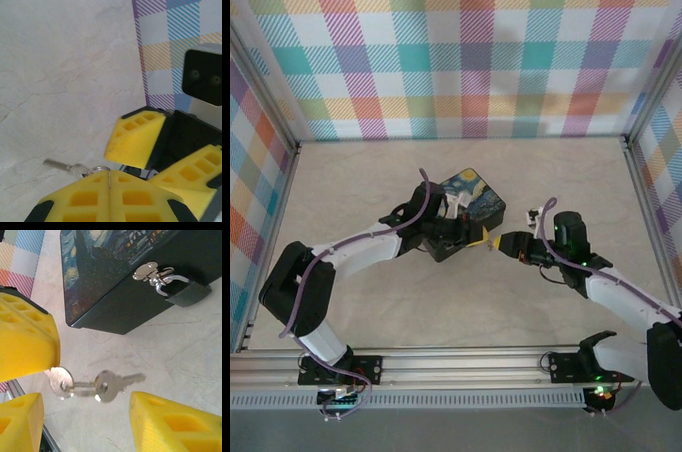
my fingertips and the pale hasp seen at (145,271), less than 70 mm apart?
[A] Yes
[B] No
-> B
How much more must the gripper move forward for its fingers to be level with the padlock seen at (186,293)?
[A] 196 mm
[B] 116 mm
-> B
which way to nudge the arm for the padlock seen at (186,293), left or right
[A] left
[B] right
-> B
